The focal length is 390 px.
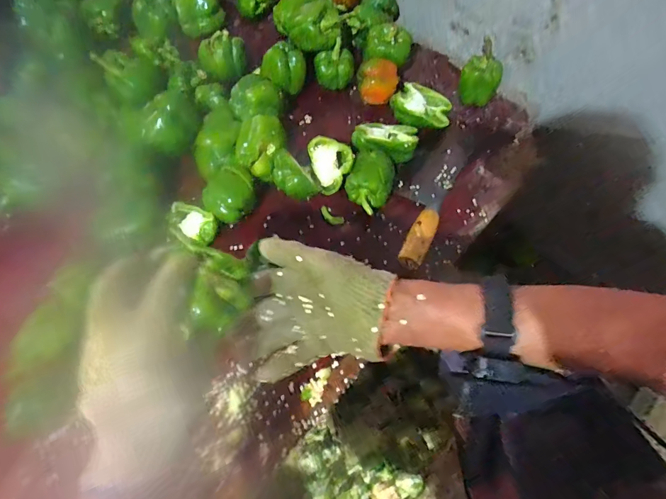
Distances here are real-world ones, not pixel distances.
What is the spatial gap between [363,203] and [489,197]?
0.578 ft

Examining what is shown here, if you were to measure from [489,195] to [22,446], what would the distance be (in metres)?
0.650

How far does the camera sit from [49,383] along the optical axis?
469mm

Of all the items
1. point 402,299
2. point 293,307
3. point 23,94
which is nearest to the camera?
point 402,299

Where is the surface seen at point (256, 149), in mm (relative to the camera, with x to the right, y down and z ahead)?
(-105, -136, 540)

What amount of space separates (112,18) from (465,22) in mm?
592

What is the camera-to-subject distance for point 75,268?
0.507 m

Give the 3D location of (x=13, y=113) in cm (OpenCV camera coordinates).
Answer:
(-46.2, -19.7, 56.9)

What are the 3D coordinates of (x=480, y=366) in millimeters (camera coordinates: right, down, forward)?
(112, 89, 299)

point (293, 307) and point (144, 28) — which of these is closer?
point (293, 307)

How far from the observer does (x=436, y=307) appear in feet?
1.034

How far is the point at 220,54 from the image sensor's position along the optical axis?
0.602m

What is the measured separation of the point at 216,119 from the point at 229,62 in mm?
107

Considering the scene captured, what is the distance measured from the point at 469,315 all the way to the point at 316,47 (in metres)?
0.468

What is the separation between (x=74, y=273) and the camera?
0.504 meters

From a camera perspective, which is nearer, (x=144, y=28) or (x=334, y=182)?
(x=334, y=182)

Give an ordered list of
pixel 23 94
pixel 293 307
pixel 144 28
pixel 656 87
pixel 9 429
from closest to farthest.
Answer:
pixel 293 307
pixel 9 429
pixel 656 87
pixel 23 94
pixel 144 28

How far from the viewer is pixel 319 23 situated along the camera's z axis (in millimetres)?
584

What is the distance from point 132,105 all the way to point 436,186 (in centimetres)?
45.0

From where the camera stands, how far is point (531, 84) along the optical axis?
608 mm

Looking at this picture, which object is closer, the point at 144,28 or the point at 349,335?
the point at 349,335

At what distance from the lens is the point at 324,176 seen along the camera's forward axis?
1.810 feet

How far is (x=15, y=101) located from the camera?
0.579m
